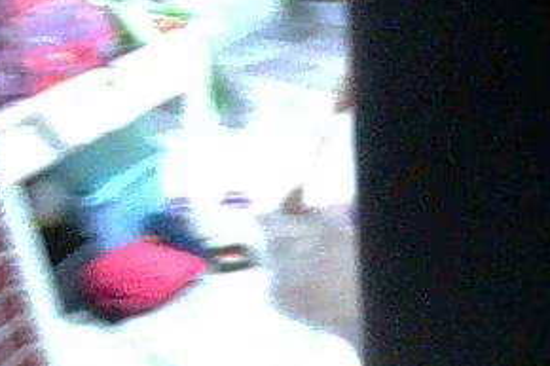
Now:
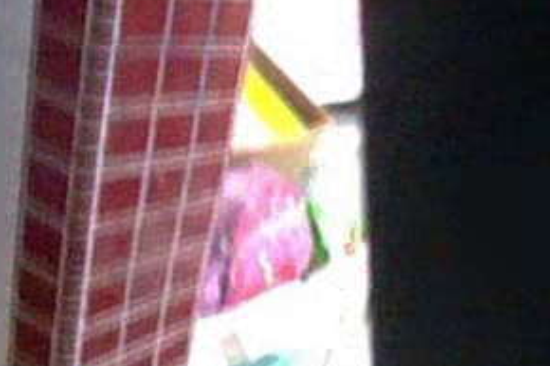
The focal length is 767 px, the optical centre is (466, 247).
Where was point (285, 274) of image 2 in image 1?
[85, 57]
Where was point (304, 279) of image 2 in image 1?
[111, 62]
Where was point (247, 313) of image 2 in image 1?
[50, 98]
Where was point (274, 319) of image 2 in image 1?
[87, 102]
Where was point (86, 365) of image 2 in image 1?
out of view
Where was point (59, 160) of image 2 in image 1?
out of view
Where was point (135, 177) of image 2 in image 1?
out of view
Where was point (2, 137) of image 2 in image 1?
out of view
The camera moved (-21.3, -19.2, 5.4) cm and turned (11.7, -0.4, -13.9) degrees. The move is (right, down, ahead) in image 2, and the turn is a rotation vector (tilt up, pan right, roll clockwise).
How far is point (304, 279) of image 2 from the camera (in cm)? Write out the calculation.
Match in image 1: (111, 62)
Lens distortion: small
With the camera's turn undone = (111, 62) rotated by (-11.7, 0.4, 13.9) degrees = (165, 146)
Shift in x = 165 - 304 = -139 px
Pixels from centre = 165 - 466 = -301 px
Depth = (focal length * move right - pixels from centre * move ahead) / shift = (767 * (-21.3) - (-301) * 5.4) / (-139) = (-16337.1 - (-1625.4)) / (-139) = -14711.7 / (-139) = 105.8 cm
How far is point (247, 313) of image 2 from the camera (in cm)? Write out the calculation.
Match in image 1: (50, 98)
Lens distortion: small
With the camera's turn undone = (50, 98) rotated by (-11.7, 0.4, 13.9) degrees = (97, 164)
Shift in x = 97 - 247 = -150 px
Pixels from centre = 97 - 466 = -369 px
Depth = (focal length * move right - pixels from centre * move ahead) / shift = (767 * (-21.3) - (-369) * 5.4) / (-150) = (-16337.1 - (-1992.6)) / (-150) = -14344.5 / (-150) = 95.6 cm
